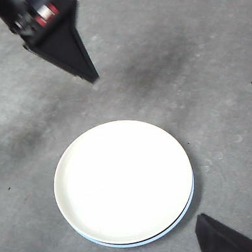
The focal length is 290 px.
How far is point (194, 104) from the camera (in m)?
0.510
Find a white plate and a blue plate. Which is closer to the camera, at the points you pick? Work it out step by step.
White plate: pixel (122, 181), depth ≈ 45.2 cm
Blue plate: pixel (171, 228), depth ≈ 38.2 cm
Depths: 38.2 < 45.2
Closer: blue plate
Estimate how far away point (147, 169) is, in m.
0.453
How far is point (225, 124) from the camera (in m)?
0.469
